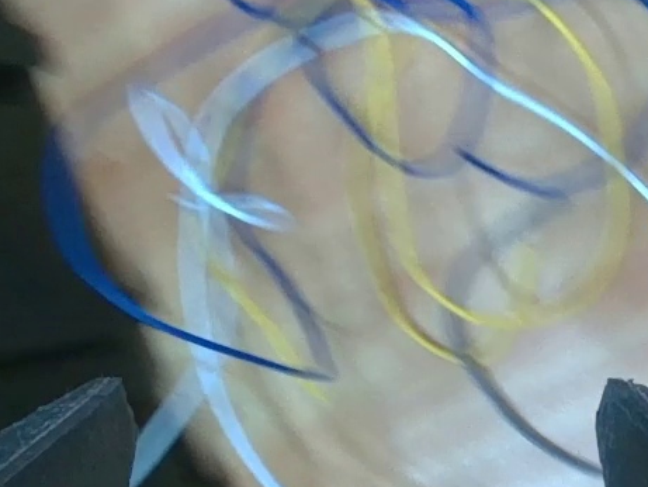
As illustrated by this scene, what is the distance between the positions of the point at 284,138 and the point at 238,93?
20mm

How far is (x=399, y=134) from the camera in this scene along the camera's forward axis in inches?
9.70

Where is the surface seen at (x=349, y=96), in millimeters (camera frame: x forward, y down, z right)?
(252, -40, 7)

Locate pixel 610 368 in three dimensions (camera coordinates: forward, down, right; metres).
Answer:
(0.225, 0.031, 0.073)

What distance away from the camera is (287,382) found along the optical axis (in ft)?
0.885

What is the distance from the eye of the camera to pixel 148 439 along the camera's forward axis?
0.274 m

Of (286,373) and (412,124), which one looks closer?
(412,124)

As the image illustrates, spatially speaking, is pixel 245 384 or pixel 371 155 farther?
pixel 245 384

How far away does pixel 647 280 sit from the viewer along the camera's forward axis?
0.717 ft

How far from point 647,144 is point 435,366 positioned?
8.1 cm

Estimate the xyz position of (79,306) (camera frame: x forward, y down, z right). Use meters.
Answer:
(0.267, 0.018, -0.071)

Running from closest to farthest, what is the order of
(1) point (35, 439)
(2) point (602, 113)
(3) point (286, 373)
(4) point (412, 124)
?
1. (1) point (35, 439)
2. (2) point (602, 113)
3. (4) point (412, 124)
4. (3) point (286, 373)

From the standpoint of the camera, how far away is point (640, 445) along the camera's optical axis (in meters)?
0.123

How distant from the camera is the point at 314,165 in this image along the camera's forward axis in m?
0.259

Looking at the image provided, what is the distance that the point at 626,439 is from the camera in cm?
12.9

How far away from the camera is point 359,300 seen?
0.256 meters

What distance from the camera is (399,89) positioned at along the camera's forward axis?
245 millimetres

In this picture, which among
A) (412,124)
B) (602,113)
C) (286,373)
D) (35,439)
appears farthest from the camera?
(286,373)

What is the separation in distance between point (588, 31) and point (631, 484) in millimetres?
130

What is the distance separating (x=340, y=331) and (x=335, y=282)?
14mm

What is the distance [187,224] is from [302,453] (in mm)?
78

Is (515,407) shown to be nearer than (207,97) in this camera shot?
Yes

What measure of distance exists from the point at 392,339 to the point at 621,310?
0.209 ft
